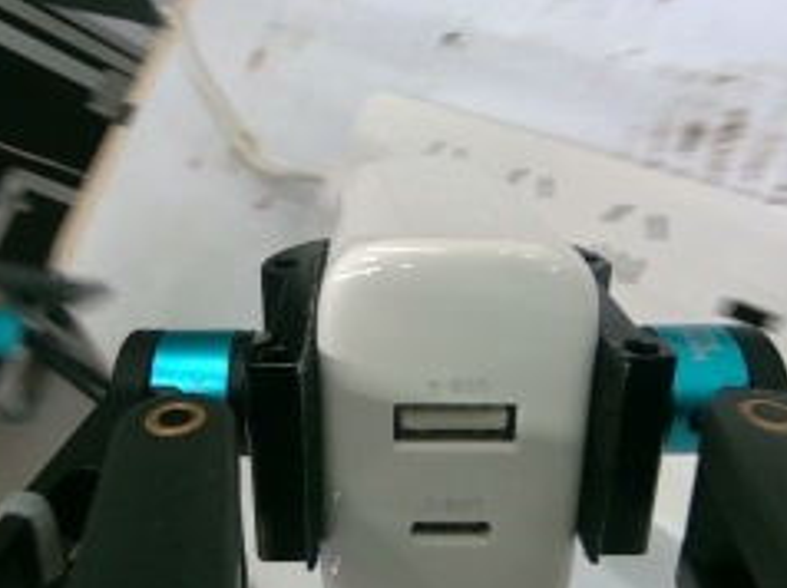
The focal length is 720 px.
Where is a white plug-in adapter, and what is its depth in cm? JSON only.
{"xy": [457, 292], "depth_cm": 7.6}
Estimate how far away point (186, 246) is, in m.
0.443
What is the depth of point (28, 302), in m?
0.164
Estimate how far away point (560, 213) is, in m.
0.226
